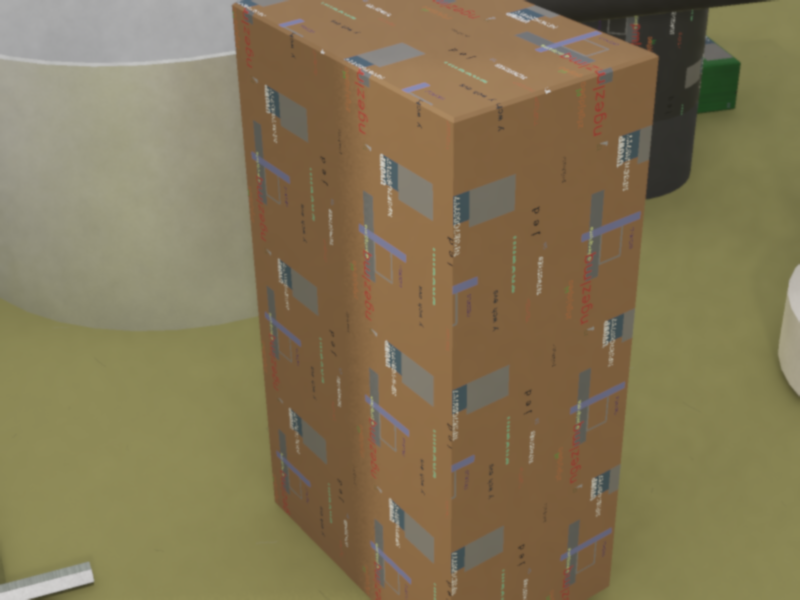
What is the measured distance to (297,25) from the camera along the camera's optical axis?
33.3 centimetres

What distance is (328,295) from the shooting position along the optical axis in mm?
358

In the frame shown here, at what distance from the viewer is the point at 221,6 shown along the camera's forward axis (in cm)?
65.8

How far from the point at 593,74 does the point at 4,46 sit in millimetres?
396

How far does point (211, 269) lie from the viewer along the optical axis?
521 millimetres

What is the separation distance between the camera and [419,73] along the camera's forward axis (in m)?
0.30

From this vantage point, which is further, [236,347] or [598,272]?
[236,347]

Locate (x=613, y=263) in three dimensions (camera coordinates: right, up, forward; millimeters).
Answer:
(55, 9, 337)

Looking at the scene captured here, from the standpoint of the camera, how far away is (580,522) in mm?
380

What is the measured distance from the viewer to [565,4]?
507mm

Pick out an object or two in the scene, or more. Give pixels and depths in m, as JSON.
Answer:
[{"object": "box", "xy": [446, 284], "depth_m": 0.307}]

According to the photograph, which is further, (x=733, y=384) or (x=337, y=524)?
(x=733, y=384)

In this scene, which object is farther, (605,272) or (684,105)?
(684,105)

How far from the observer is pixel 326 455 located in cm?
39.4

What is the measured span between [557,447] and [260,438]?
14.8 centimetres

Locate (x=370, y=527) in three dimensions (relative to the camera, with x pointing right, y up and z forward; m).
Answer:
(-0.009, -0.067, 0.385)

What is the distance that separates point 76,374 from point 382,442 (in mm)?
190

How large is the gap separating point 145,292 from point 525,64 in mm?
256
